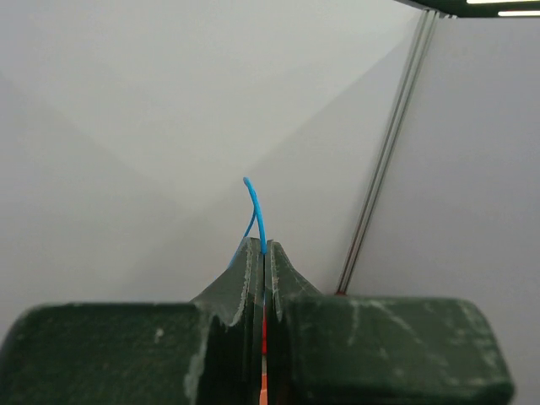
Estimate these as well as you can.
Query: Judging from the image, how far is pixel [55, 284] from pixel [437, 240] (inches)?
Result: 36.5 inches
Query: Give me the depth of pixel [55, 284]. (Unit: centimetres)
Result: 70.8 centimetres
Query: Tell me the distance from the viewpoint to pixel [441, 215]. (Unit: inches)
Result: 34.0 inches
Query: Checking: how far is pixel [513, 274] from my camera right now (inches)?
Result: 28.4 inches
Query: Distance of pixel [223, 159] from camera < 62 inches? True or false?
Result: true
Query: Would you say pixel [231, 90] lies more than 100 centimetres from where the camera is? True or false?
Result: false
